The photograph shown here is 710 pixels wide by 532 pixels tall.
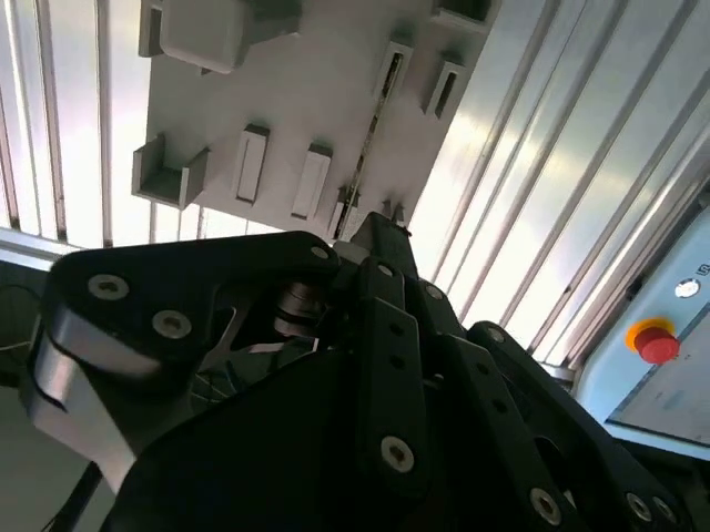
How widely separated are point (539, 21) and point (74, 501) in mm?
1379

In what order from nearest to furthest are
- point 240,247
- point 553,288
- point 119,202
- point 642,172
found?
point 240,247 → point 642,172 → point 119,202 → point 553,288

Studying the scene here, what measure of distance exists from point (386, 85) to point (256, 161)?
106 millimetres

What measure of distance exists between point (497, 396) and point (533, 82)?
27.0 cm

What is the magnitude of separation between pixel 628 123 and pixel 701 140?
0.055 metres

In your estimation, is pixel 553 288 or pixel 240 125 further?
pixel 553 288

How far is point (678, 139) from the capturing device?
308mm

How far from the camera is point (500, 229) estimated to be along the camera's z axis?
35.4cm

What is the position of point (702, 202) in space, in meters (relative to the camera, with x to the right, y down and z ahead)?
(0.256, -0.044, 0.318)

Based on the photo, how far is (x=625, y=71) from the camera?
0.944 feet

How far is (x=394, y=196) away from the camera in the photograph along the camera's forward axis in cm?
33.5

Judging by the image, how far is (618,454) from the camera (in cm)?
9.3

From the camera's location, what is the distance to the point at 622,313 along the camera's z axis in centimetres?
36.1

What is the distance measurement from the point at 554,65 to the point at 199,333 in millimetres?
302

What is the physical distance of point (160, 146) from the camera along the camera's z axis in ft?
1.041

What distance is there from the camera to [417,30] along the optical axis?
0.276 m

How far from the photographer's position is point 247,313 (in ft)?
0.352

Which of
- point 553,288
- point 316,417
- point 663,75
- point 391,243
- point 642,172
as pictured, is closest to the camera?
point 316,417

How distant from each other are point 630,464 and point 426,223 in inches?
10.73

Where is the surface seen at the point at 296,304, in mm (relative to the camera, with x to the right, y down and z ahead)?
(-15, 11, 113)

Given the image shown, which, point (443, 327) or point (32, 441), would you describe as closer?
point (443, 327)

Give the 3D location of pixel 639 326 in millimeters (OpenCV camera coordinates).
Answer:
(232, 52, 353)

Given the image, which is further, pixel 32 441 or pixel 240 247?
pixel 32 441
